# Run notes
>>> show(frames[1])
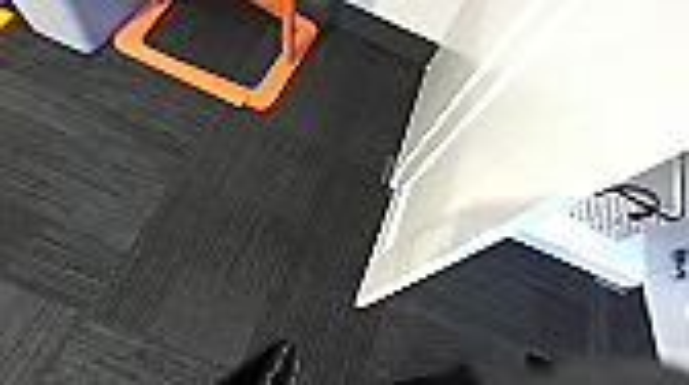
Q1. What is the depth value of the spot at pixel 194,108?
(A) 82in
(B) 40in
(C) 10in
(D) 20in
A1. (B) 40in

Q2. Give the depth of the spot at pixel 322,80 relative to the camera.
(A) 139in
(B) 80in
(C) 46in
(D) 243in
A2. (C) 46in

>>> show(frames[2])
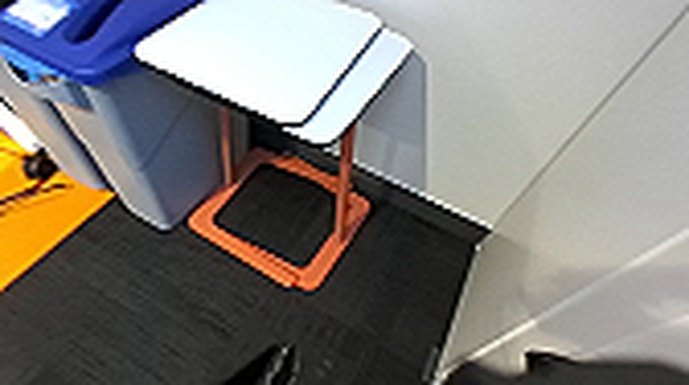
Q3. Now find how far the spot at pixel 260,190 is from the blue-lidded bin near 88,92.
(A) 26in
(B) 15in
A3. (A) 26in

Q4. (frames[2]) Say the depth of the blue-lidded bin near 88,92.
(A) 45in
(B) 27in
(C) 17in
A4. (B) 27in

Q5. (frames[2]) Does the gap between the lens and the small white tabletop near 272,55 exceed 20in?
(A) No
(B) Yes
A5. (B) Yes

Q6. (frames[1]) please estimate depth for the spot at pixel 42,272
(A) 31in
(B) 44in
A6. (A) 31in

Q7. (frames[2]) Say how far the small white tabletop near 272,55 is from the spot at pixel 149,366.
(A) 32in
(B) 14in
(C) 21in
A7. (A) 32in

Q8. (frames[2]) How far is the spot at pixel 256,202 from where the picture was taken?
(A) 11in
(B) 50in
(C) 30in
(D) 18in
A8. (B) 50in

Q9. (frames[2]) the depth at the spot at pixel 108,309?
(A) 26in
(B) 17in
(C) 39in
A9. (C) 39in

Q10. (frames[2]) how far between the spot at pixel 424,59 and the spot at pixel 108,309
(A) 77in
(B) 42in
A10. (B) 42in

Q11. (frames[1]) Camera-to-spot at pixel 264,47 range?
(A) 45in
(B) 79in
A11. (A) 45in

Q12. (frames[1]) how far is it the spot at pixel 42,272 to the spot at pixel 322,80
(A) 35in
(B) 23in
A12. (A) 35in

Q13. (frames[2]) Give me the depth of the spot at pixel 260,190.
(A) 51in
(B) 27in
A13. (A) 51in

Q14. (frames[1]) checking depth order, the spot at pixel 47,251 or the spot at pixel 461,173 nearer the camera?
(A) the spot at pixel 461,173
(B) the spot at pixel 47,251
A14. (A) the spot at pixel 461,173

